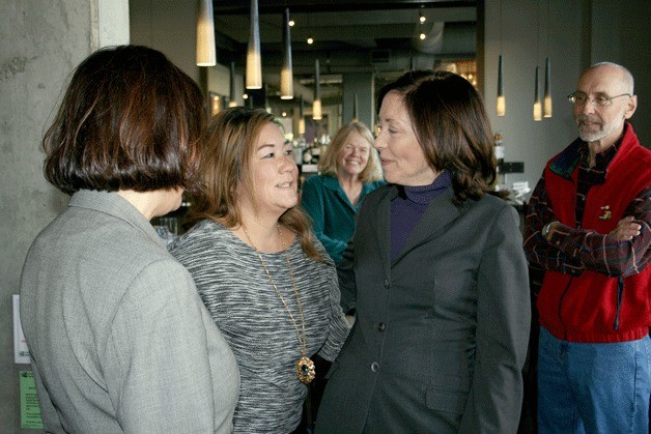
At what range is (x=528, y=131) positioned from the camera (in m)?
10.3

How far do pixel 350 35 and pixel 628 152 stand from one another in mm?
10841

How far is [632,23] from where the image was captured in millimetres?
9672

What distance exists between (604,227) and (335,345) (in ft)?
3.95

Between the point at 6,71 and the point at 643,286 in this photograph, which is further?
the point at 643,286

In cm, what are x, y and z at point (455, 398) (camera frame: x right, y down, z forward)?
(35, 49, 165)

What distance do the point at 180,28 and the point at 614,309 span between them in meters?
10.0

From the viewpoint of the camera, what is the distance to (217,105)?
565 inches

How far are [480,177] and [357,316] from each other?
56 centimetres

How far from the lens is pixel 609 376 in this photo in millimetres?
2305

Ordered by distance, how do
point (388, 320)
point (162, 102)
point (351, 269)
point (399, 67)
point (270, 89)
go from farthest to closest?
point (270, 89)
point (399, 67)
point (351, 269)
point (388, 320)
point (162, 102)

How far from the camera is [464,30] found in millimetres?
13797

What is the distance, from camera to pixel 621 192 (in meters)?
2.39

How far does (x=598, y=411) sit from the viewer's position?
232 cm

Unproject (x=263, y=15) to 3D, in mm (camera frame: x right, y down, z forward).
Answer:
(-1145, -3753, 11250)

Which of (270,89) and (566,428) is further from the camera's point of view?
(270,89)

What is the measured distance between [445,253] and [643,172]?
1135mm

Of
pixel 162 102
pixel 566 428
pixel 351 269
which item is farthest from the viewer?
pixel 566 428

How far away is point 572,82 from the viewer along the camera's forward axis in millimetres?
10094

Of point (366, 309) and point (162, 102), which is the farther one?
point (366, 309)

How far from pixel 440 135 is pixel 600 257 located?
36.6 inches

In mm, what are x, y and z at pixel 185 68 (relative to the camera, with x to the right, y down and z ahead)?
(-2566, -2708, 11070)

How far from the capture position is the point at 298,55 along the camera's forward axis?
15.6 meters
